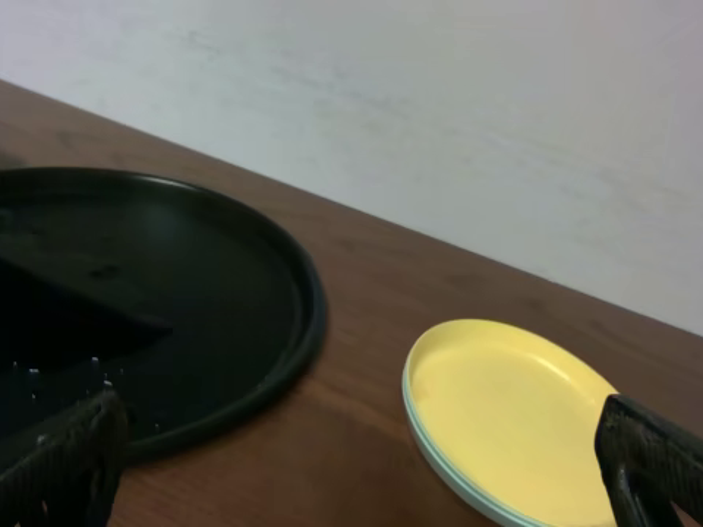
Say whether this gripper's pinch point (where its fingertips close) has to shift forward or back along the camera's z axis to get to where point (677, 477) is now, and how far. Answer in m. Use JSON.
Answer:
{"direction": "back", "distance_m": 0.023}

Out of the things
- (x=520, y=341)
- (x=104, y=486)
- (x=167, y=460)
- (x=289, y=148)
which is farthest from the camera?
(x=289, y=148)

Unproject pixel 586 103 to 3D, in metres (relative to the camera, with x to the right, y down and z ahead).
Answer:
(0.255, -0.174, 0.510)

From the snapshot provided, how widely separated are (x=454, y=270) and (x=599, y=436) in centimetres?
47.5

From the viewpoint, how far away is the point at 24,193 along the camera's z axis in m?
0.455

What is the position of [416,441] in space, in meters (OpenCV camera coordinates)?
(0.044, 0.121, 0.324)

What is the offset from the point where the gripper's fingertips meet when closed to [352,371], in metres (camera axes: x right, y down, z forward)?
(0.000, 0.049, 0.273)

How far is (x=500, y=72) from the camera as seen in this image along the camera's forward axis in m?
0.521

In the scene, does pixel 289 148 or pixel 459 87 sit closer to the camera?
pixel 459 87

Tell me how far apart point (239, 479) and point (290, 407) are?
0.206 ft

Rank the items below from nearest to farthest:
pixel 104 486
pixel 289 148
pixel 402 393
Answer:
pixel 104 486, pixel 402 393, pixel 289 148

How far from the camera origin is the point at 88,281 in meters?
0.378

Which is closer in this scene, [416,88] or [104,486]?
[104,486]

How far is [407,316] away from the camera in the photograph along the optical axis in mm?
452

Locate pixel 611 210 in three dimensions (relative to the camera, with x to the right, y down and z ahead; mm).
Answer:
(304, -62, 549)

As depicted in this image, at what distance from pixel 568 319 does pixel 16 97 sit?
2.619 ft

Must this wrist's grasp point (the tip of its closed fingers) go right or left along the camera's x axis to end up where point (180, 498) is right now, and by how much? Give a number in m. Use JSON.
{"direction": "left", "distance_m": 0.091}

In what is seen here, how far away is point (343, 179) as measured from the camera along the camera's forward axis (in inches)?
24.70

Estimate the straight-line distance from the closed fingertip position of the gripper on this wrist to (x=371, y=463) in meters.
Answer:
0.225

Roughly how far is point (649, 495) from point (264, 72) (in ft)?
1.989

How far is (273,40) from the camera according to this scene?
0.574 m

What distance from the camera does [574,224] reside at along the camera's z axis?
1.864ft

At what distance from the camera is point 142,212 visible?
0.489 m

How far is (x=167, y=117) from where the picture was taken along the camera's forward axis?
26.10 inches

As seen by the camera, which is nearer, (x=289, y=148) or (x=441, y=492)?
(x=441, y=492)

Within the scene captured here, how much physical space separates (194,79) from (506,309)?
0.489m

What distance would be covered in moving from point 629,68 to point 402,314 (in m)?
0.349
